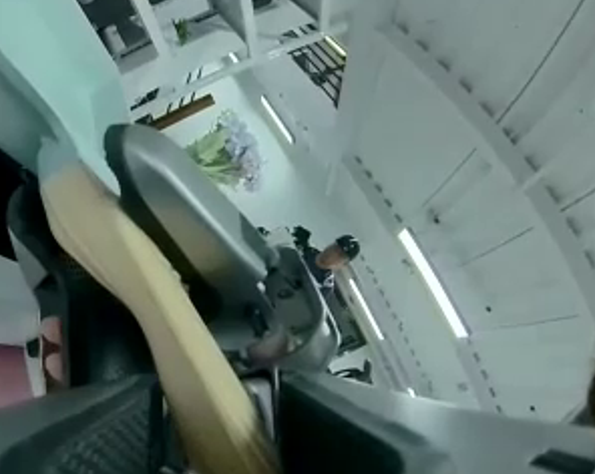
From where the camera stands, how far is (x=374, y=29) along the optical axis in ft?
7.775

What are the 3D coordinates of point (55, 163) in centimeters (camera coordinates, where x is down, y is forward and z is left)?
(-2.6, 8.2, 8.3)

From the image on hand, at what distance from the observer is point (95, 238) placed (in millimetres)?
81

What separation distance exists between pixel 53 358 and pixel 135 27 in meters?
2.183

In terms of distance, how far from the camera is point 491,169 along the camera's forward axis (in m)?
2.292

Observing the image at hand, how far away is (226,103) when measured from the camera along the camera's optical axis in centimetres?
537.4

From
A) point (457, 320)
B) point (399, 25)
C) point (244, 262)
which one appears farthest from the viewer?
point (457, 320)

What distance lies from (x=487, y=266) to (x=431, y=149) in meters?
1.224

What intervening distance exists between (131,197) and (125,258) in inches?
0.77

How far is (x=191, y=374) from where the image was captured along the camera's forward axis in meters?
0.078

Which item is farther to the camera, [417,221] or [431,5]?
[417,221]

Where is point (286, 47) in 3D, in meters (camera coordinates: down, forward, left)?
(-1.006, 1.467, 0.021)

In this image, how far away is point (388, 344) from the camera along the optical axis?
5261mm

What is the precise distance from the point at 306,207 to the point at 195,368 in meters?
5.060

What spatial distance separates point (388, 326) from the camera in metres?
5.291

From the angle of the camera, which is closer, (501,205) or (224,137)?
(224,137)

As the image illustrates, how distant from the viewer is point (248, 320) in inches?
4.96

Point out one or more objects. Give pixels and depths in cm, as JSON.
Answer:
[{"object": "wooden handle", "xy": [159, 314], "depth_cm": 7.9}]
